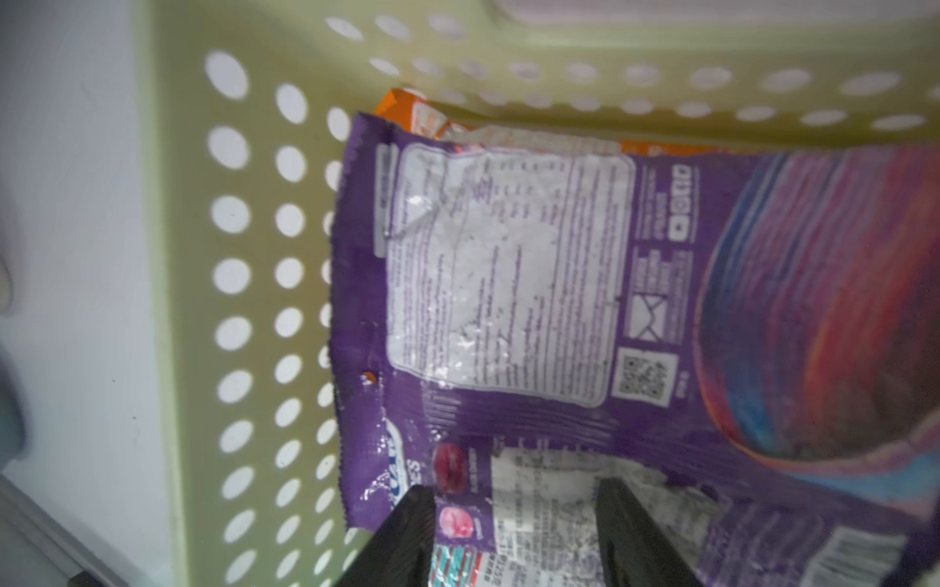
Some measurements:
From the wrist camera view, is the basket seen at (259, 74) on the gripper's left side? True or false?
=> true
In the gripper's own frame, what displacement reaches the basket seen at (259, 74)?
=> left: 59 mm; up: 100 mm; forward: 35 mm
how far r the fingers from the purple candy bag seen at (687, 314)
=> around 70 mm
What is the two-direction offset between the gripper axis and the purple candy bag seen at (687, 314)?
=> right: 49 mm; up: 49 mm
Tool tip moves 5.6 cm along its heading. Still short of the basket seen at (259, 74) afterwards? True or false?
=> false
